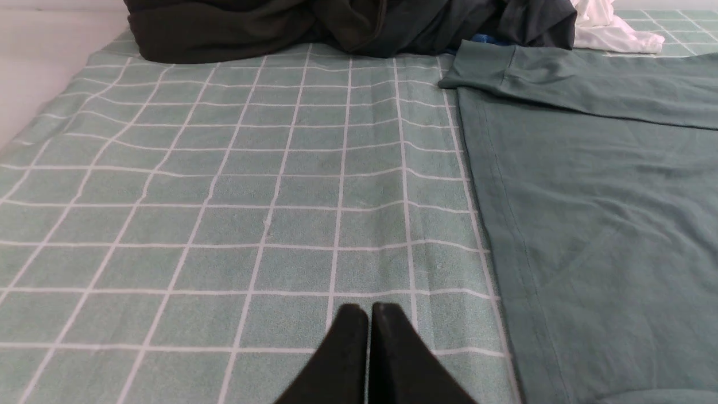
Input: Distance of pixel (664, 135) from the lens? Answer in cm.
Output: 43.5 cm
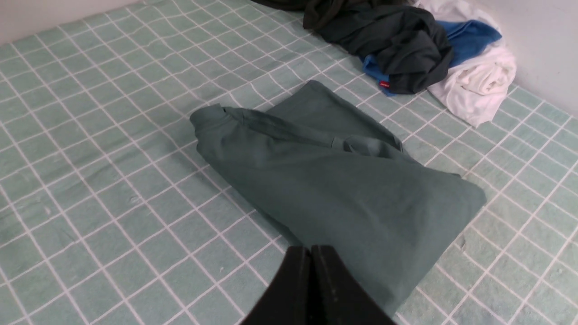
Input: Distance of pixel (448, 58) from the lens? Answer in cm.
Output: 66.9 cm
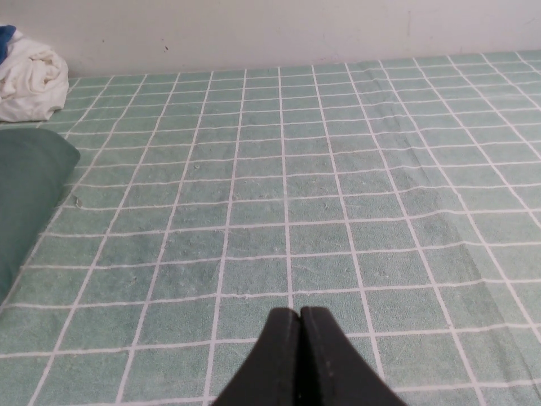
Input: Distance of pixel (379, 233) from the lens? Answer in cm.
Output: 40.5 cm
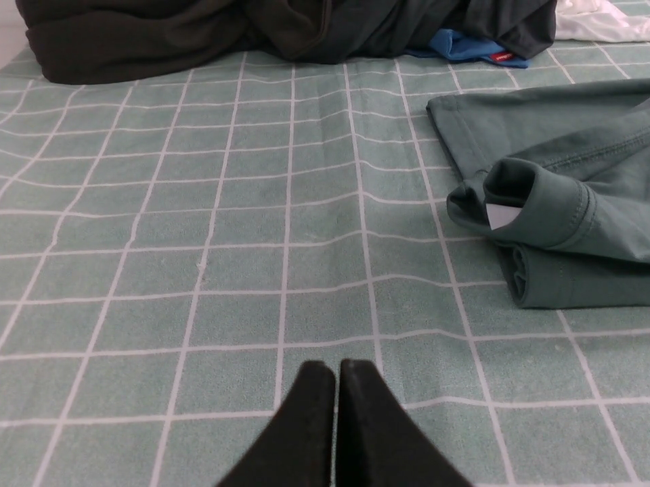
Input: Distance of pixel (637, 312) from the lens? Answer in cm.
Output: 30.3 cm
